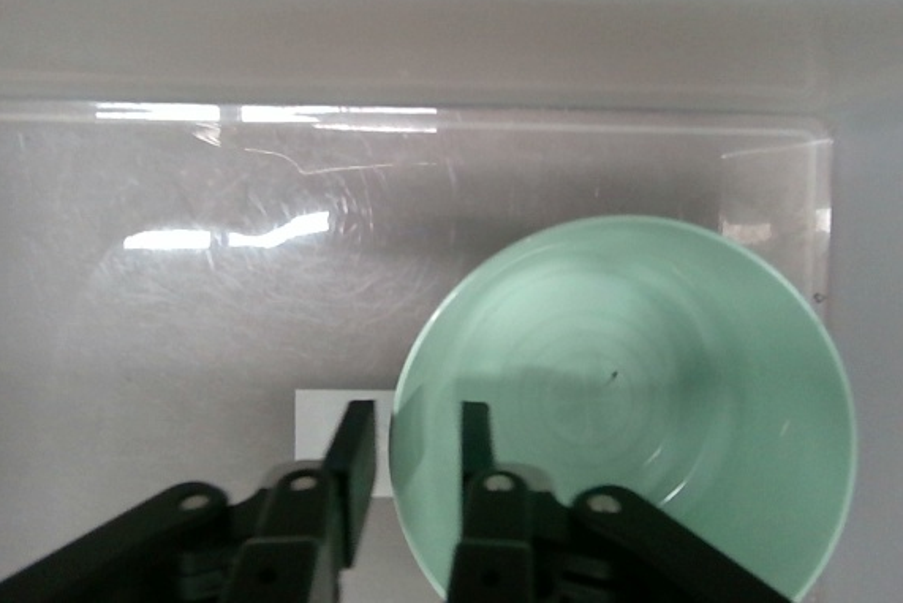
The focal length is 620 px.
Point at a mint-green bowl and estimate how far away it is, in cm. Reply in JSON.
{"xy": [641, 356], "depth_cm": 20.0}
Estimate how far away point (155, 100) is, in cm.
19.6
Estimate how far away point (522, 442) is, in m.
0.201
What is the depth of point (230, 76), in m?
0.177
